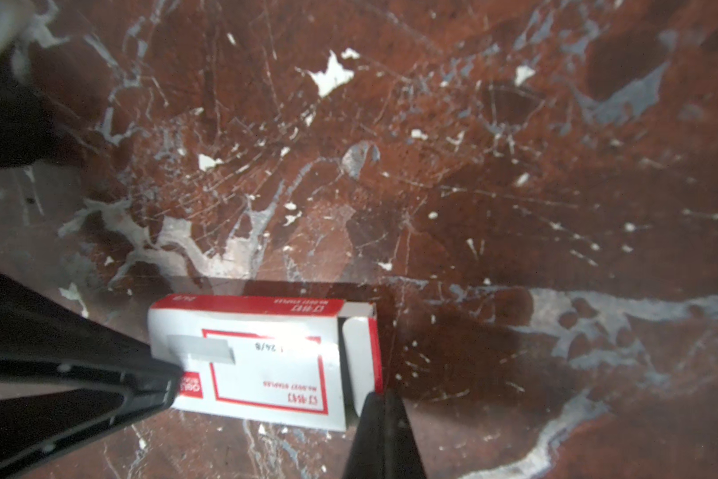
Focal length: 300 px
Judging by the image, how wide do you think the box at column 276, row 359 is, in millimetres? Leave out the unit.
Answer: 40
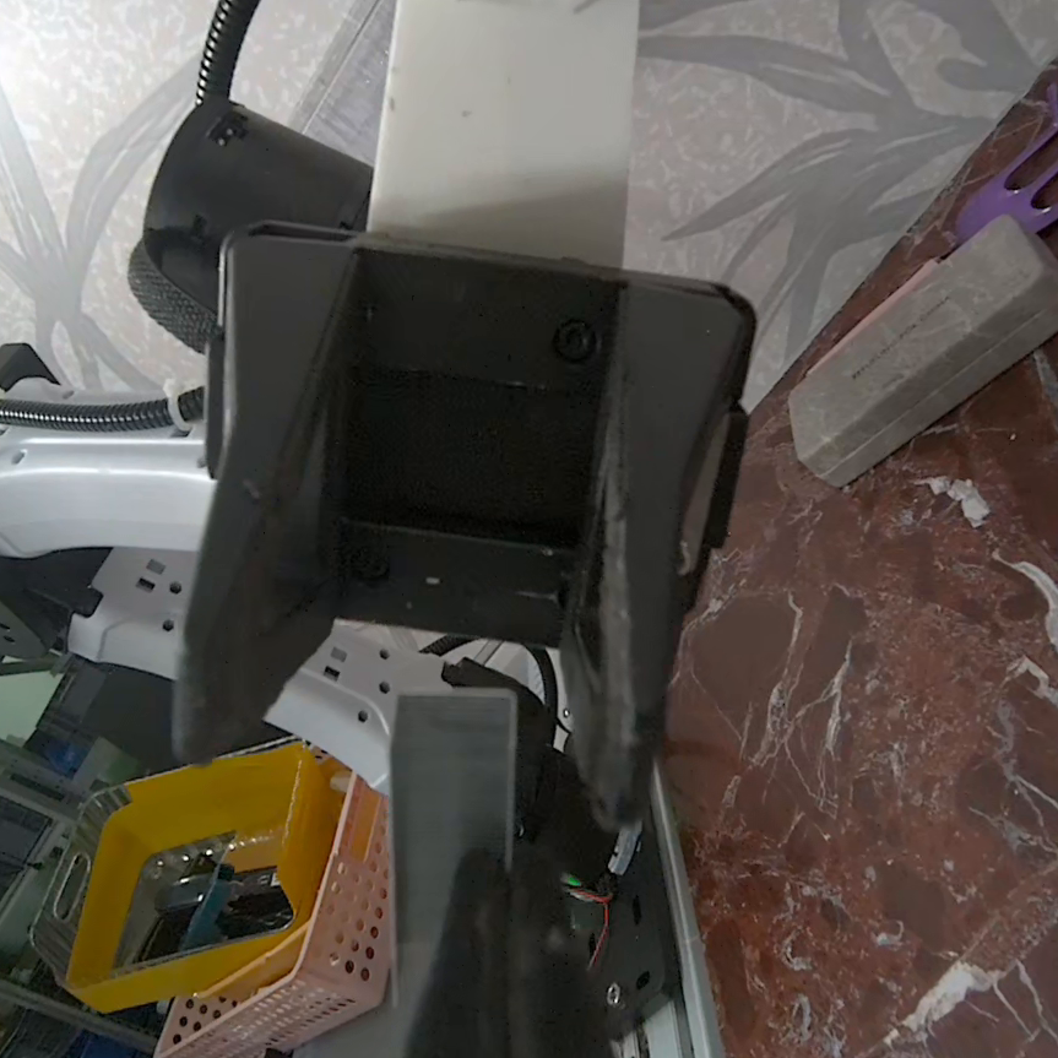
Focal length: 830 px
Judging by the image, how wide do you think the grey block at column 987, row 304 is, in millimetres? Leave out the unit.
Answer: 71
